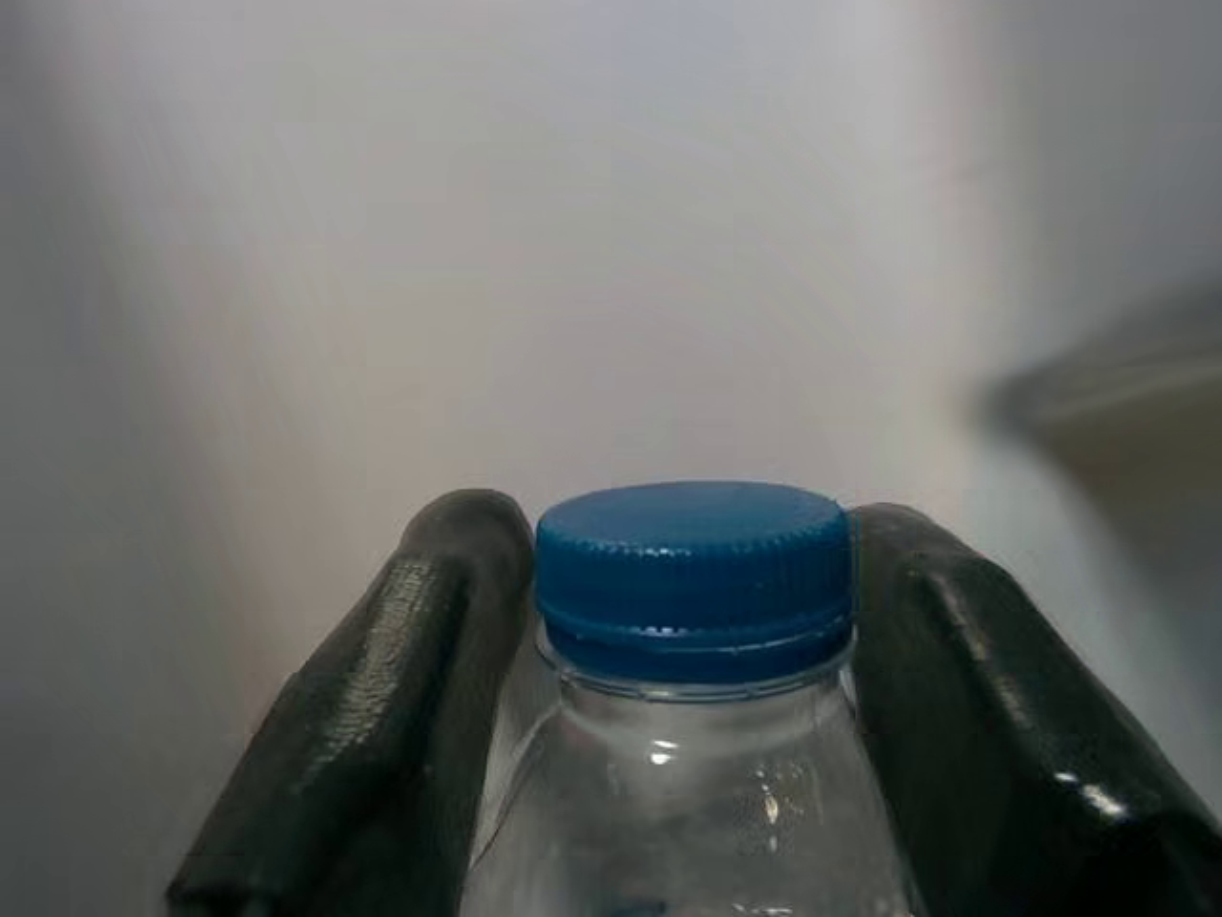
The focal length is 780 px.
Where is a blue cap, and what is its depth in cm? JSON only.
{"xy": [692, 574], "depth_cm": 6.9}
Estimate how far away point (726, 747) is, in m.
0.074
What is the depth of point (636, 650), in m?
0.071
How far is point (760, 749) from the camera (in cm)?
7.5
